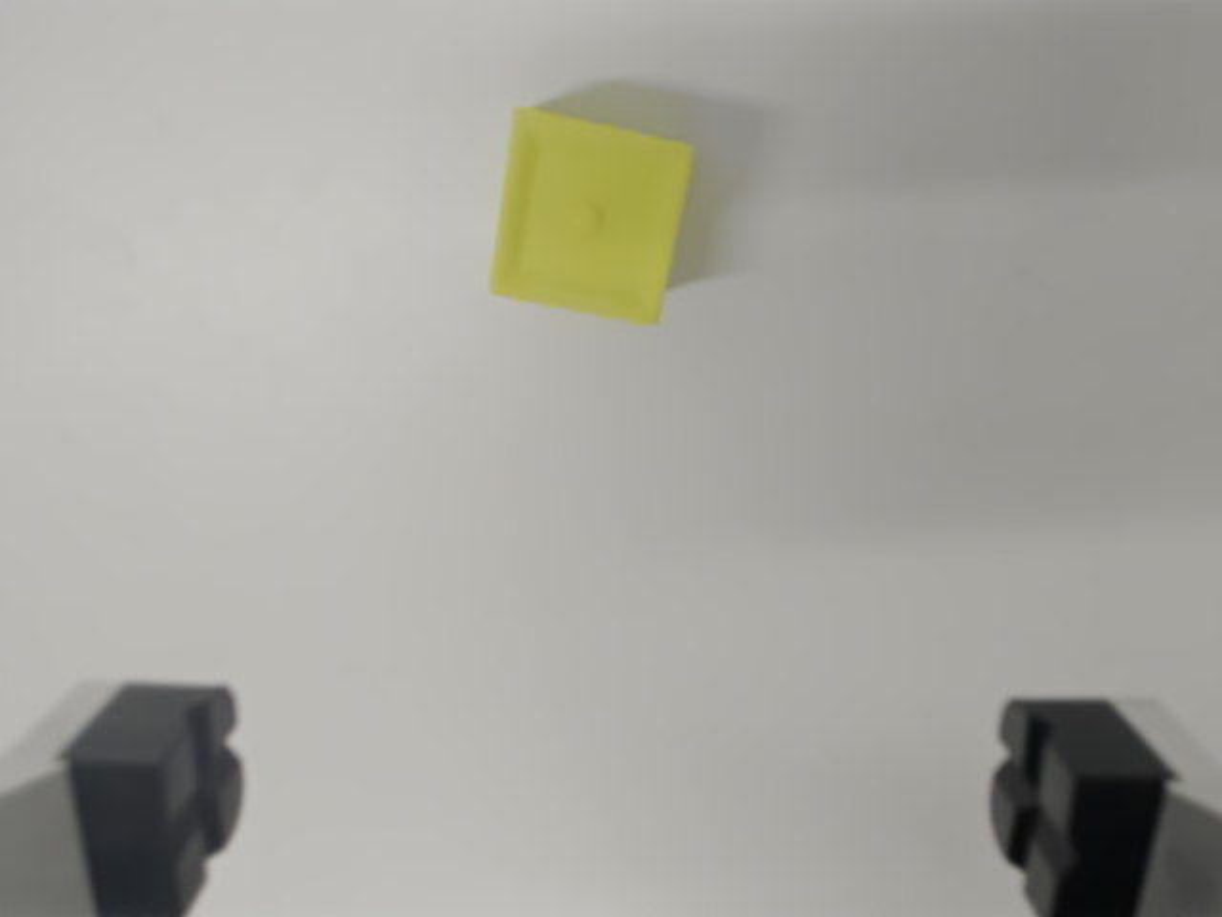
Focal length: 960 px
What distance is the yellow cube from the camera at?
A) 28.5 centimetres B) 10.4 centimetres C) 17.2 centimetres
A) 28.5 centimetres
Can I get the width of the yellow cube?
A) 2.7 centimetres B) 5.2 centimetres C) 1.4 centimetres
B) 5.2 centimetres
